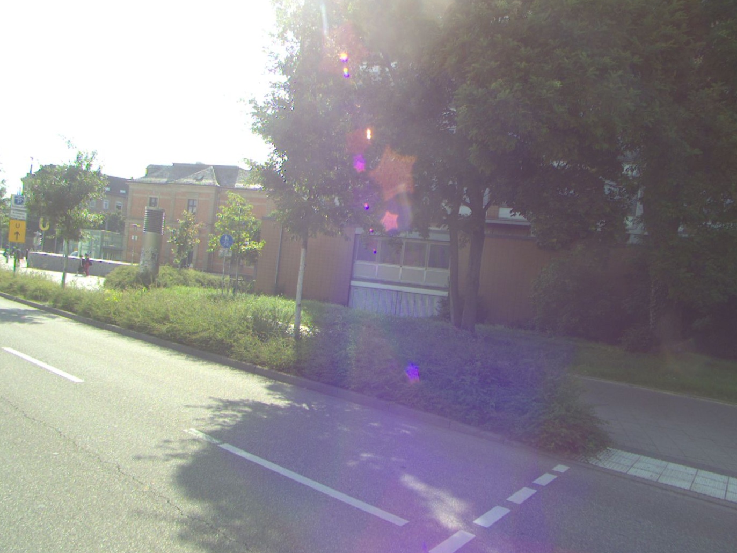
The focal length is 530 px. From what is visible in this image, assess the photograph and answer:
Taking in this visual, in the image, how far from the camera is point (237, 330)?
10770 mm

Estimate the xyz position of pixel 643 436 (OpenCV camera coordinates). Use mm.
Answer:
(3853, 2154, 7240)

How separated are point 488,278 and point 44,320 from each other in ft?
66.4

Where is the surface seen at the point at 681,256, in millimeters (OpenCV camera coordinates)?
(7107, -420, 11890)

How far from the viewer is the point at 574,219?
467 inches

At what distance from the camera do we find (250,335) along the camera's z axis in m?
10.3

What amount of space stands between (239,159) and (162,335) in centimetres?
435

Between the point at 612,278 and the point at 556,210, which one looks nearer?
the point at 556,210

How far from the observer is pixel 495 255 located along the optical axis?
27.7m

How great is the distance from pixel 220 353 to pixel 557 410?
6.61 m

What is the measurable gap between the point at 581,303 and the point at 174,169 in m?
56.9

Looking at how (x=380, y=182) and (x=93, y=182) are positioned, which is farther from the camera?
(x=93, y=182)

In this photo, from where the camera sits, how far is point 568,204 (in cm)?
1179

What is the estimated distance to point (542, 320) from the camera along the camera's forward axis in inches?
964

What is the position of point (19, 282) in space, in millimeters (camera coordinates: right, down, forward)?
(-12314, 223, 18993)

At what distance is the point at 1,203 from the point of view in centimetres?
2555

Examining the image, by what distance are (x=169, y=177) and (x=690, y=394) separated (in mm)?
64851

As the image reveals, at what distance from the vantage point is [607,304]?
2301 centimetres

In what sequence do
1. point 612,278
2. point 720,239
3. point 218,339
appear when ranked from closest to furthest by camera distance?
point 218,339 < point 720,239 < point 612,278

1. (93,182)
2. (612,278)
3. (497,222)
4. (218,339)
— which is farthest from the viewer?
(497,222)

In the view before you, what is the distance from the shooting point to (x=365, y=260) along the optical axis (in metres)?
30.6

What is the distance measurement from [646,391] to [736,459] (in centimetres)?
448

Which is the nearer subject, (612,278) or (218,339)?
(218,339)
